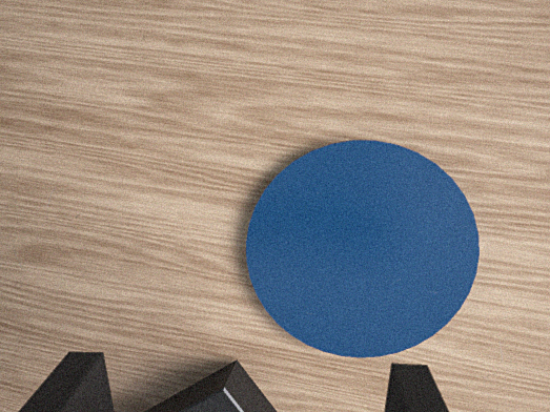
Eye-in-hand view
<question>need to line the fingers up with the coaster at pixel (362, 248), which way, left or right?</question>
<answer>It's right for the coaster at pixel (362, 248).</answer>
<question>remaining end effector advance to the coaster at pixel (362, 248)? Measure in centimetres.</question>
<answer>6.7 cm in the pointing direction.</answer>
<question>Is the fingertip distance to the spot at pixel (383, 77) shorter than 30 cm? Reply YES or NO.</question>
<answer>YES</answer>
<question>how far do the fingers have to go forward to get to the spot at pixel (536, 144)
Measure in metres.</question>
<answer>Looks like 0.068 m.</answer>
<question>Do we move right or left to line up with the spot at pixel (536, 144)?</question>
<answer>It's right for the spot at pixel (536, 144).</answer>
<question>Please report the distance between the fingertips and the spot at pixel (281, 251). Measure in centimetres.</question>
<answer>I'd put it at 7.1 cm.</answer>
